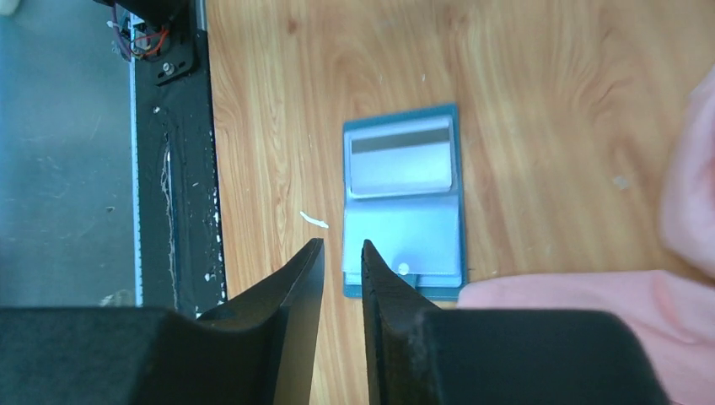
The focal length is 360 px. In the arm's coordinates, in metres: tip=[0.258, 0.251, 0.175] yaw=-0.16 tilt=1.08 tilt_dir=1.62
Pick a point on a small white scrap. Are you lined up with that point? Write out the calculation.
Small white scrap: at (314, 221)
Where the gripper would land if it went straight down: (416, 256)
Gap right in the picture: about -0.099 m
Gap up in the picture: about 0.033 m
Picture right, in the arm's axes = (cos(yaw), sin(yaw)) = (cos(-0.16), sin(-0.16)) = (0.987, -0.159)
Picture up, in the arm's axes = (-sin(yaw), cos(yaw)) = (0.159, 0.987)
Move = gap right * picture right + gap up * picture up = -0.099 * (0.987, -0.159) + 0.033 * (0.159, 0.987) = (-0.092, 0.048) m
New position = tip + move = (0.258, 0.251) + (-0.092, 0.048) = (0.166, 0.299) m
Length of the move = sqrt((-0.092)^2 + 0.048^2) = 0.104 m
Lined up (within 0.02 m)? 0.104 >= 0.02, so no
